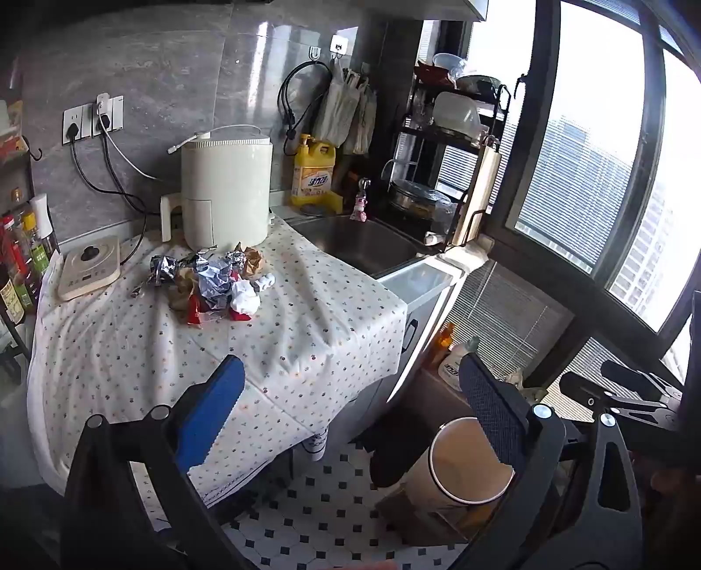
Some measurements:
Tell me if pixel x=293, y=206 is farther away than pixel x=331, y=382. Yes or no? yes
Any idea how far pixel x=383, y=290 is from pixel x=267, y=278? It's about 22.8 cm.
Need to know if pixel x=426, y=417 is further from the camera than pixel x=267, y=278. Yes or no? yes
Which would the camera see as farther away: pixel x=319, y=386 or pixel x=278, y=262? Pixel x=278, y=262 is further.
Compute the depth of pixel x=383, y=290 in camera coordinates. It's roughly 54.2 cm from the lens.
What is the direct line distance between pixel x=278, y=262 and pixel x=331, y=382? Approximately 28.5 cm.
